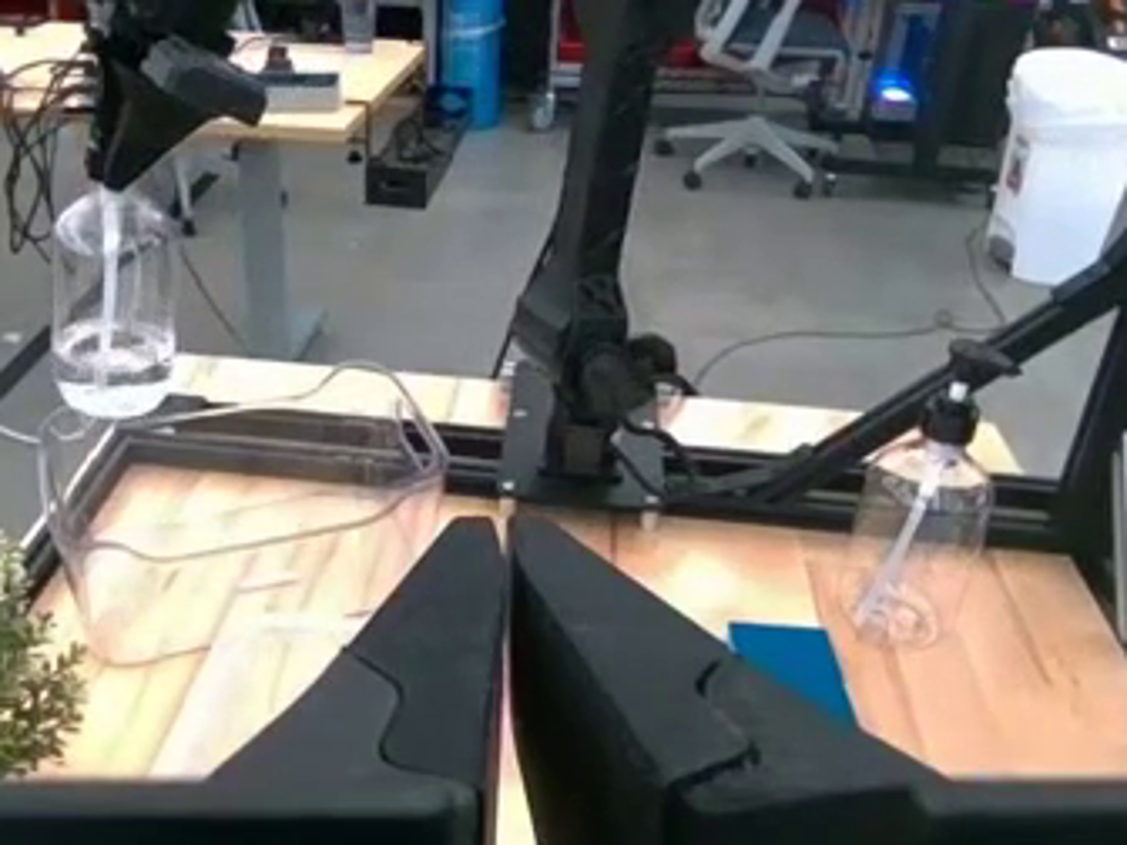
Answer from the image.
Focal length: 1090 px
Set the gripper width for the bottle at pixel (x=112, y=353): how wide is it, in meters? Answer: 0.07 m
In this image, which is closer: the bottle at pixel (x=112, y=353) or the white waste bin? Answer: the bottle
